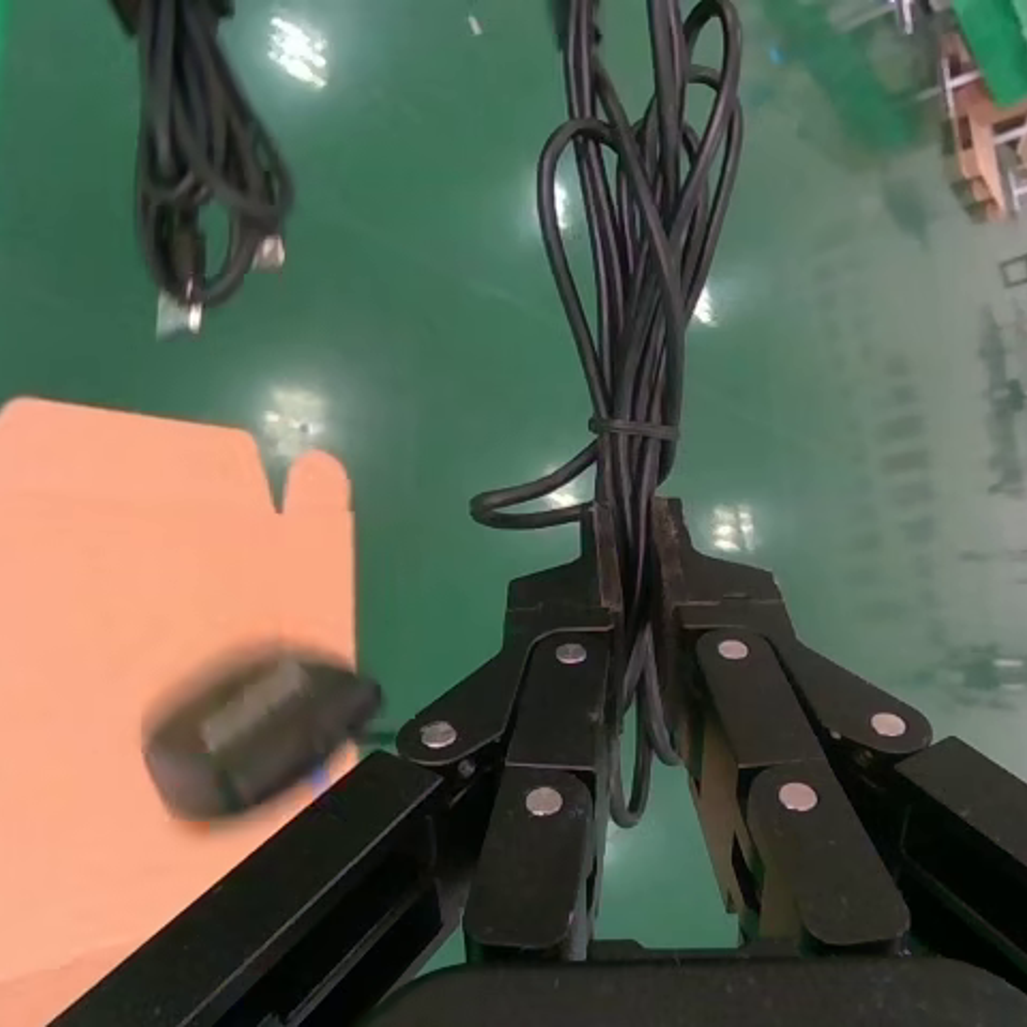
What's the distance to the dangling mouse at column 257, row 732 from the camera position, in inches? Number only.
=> 22
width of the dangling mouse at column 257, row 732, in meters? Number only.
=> 0.09
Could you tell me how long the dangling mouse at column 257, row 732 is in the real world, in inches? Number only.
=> 6
